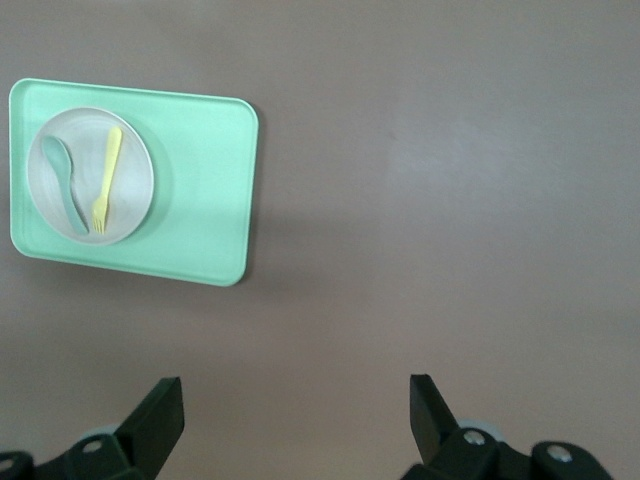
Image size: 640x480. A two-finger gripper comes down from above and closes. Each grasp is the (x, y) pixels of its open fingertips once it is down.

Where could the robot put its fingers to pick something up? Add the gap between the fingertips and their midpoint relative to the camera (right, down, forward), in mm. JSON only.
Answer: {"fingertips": [[91, 181], [124, 193]], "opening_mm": 55, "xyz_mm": [-319, -81, 572]}

